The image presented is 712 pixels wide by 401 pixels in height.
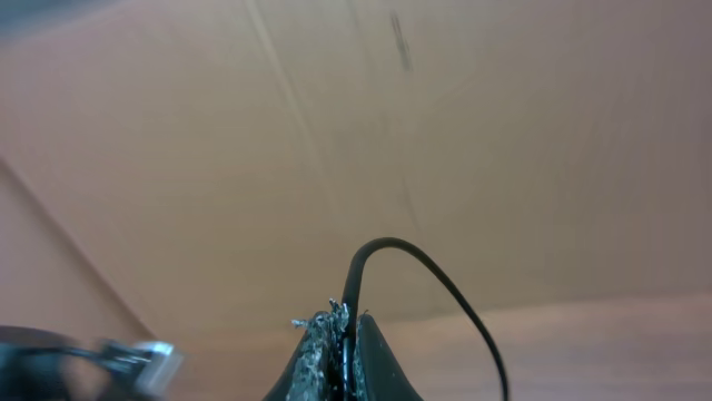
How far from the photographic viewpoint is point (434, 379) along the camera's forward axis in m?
0.655

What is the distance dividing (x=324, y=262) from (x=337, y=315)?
680mm

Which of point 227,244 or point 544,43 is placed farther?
point 227,244

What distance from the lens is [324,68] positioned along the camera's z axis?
54.0 cm

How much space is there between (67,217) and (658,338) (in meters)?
1.193

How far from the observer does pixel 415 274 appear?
2.398ft

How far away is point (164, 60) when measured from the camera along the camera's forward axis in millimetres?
577

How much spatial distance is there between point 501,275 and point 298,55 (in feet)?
1.774

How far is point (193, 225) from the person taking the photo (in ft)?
2.507

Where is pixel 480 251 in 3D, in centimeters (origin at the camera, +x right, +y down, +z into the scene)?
(23.8, 9.8, 67.5)

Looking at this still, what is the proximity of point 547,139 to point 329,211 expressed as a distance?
38.3 centimetres

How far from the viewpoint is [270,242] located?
2.466 ft

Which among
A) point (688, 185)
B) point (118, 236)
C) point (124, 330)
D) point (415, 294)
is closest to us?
point (688, 185)

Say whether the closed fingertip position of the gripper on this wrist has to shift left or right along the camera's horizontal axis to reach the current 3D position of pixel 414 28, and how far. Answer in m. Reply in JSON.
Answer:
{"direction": "right", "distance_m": 0.084}

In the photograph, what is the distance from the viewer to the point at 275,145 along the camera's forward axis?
0.626 m

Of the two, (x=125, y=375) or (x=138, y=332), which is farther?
(x=138, y=332)

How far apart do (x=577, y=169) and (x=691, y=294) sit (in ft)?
1.032

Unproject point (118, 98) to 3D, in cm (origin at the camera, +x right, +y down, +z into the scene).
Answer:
(-41.3, -17.6, 63.0)

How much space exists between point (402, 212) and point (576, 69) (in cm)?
34.0

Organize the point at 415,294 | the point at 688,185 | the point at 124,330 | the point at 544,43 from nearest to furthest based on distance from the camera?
the point at 544,43
the point at 688,185
the point at 415,294
the point at 124,330

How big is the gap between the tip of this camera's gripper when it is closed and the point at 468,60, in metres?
0.489

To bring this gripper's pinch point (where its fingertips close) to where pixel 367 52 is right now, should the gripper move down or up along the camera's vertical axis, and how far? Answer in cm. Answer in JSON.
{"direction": "up", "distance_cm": 24.3}

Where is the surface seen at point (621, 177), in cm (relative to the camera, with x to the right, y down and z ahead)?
(41.7, -3.2, 55.5)

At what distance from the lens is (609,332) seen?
611 millimetres

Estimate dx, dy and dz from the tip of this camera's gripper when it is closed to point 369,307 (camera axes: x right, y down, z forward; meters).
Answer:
(0.039, 0.210, 0.712)

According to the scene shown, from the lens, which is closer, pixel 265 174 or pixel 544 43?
pixel 544 43

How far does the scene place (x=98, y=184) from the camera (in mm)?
749
